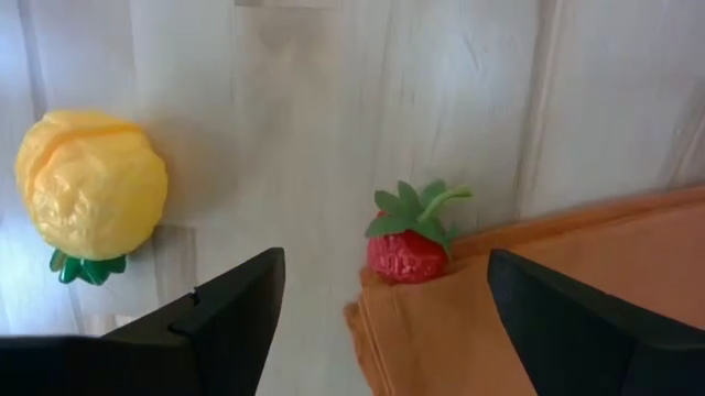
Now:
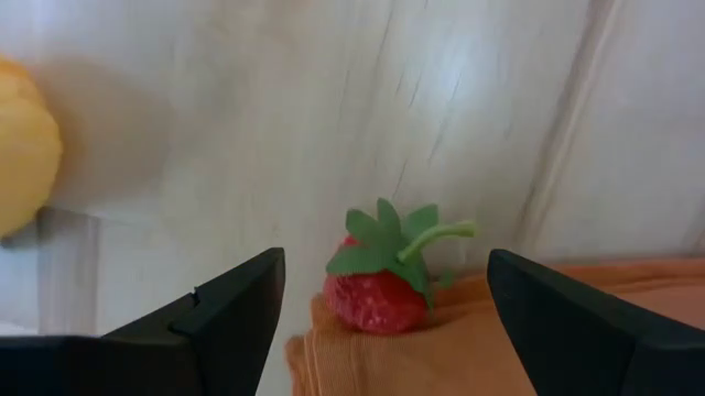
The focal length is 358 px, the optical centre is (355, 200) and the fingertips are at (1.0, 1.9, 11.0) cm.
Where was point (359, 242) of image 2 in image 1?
[387, 213]
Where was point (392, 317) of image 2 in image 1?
[419, 266]
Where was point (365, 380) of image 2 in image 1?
[408, 321]
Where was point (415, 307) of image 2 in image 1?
[437, 257]
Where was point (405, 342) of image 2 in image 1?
[434, 288]
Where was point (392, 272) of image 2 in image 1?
[414, 231]
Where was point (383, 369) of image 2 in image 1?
[421, 310]
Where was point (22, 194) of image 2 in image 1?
[144, 217]
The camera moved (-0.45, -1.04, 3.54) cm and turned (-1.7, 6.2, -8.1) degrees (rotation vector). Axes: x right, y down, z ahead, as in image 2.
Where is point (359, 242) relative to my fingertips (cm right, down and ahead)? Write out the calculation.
Same point in image 1: (387, 213)
Lens distortion: small
Without the rotation = (387, 213) rotated by (1.7, -6.2, 8.1) degrees = (347, 204)
Parallax in y = 204 - 242 = -38 px
Pixels from centre = 204 - 200 = 4 px
Depth = (focal length × move down - pixels from centre × move ahead) / parallax = (358 × (-1.04) - 4 × 3.54) / (-38) = (-372.32 - 14.16) / (-38) = -386.48 / (-38) = 10.2 cm
Right of the camera = (x - centre x) × depth / focal length = (359 - 355) × 10.2 / 358 = 0.1 cm
Down from the camera = (y - centre y) × depth / focal length = (242 - 200) × 10.2 / 358 = 1.2 cm
Offset = (right, down, depth) - fingertips = (0.1, 1.2, 10.2) - (1.0, 1.9, 11.0) = (-0.9, -0.7, -0.8) cm
Between the fingers? yes
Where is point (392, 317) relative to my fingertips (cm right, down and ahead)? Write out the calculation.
Same point in image 1: (419, 266)
Lens distortion: small
Without the rotation = (419, 266) rotated by (1.7, -6.2, 8.1) degrees = (371, 260)
Parallax in y = 260 - 317 = -57 px
Pixels from centre = 260 - 200 = 60 px
Depth = (focal length × move down - pixels from centre × move ahead) / parallax = (358 × (-1.04) - 60 × 3.54) / (-57) = (-372.32 - 212.4) / (-57) = -584.72 / (-57) = 10.3 cm
Right of the camera = (x - centre x) × depth / focal length = (392 - 355) × 10.3 / 358 = 1.1 cm
Down from the camera = (y - centre y) × depth / focal length = (317 - 200) × 10.3 / 358 = 3.4 cm
Offset = (right, down, depth) - fingertips = (1.1, 3.4, 10.3) - (1.0, 1.9, 11.0) = (0.1, 1.5, -0.7) cm
Between the fingers? maybe
